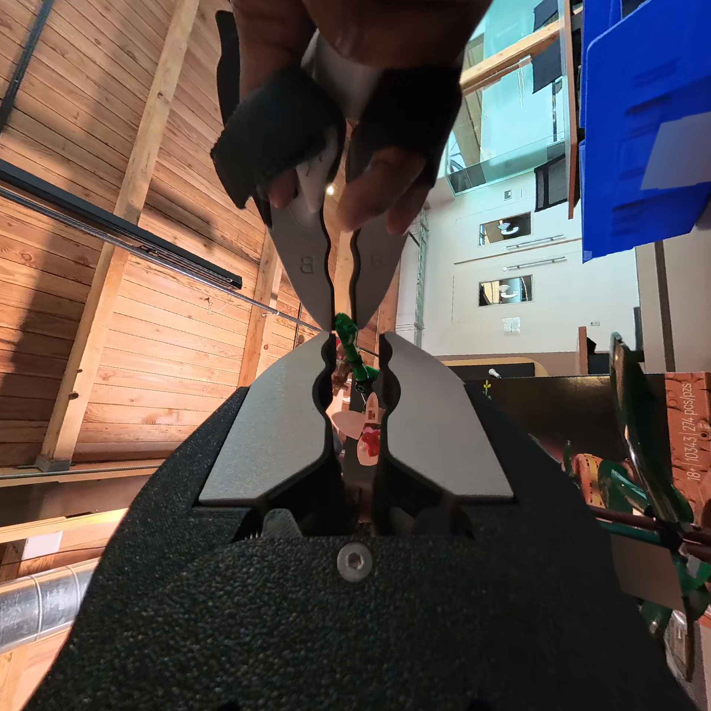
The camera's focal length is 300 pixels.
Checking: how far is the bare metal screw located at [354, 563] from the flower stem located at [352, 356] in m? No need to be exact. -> 0.11m
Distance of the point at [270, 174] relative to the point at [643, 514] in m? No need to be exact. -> 0.24m
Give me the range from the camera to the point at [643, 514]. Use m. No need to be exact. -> 0.16m
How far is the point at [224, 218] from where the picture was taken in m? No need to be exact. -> 2.87m
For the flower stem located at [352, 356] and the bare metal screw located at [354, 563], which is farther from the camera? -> the flower stem
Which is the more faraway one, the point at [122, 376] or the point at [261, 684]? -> the point at [122, 376]
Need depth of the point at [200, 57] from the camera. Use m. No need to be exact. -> 2.70m
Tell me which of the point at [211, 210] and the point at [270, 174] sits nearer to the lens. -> the point at [270, 174]
